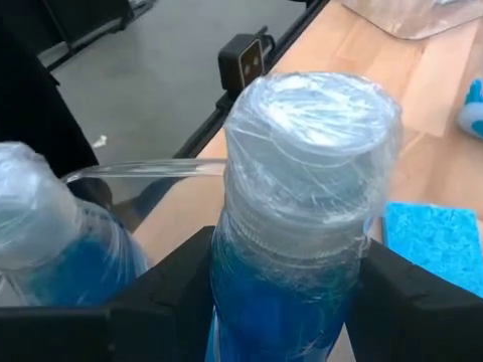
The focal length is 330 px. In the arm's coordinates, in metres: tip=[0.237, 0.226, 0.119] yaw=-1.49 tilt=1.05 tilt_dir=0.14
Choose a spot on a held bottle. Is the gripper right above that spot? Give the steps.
Held bottle: at (297, 210)
Going straight down, the gripper lands at: (273, 238)
Error right in the image ≈ 0.006 m
Error up in the image ≈ -0.016 m, ignoring height (the point only appears above the landing spot because of the viewpoint)
Image right, in the arm's axes = (cos(yaw), sin(yaw)) = (cos(-1.49), sin(-1.49)) = (0.081, -0.997)
Image up, in the arm's axes = (-sin(yaw), cos(yaw)) = (0.997, 0.081)
Move = error right × image right + error up × image up = 0.006 × (0.081, -0.997) + (-0.016) × (0.997, 0.081) = (-0.015, -0.007) m
Target = tip + move = (0.237, 0.226) + (-0.015, -0.007) = (0.222, 0.219) m
Length of the move = √((-0.015)² + (-0.007)²) = 0.017 m
Lined up (within 0.02 m)? 0.017 < 0.02, so yes
